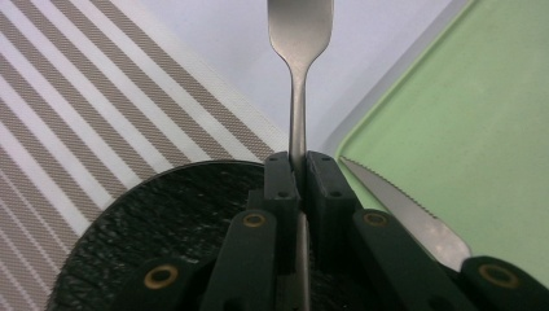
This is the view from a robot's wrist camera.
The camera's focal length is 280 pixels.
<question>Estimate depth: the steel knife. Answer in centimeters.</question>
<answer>18.8 centimetres</answer>
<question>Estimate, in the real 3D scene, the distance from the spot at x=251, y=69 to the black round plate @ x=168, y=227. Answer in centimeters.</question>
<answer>12.8 centimetres</answer>
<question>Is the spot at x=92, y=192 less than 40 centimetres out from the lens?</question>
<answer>yes</answer>
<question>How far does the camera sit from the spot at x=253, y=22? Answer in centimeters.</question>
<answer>22.2 centimetres</answer>
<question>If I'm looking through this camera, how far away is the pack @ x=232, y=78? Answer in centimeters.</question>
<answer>pack not visible</answer>
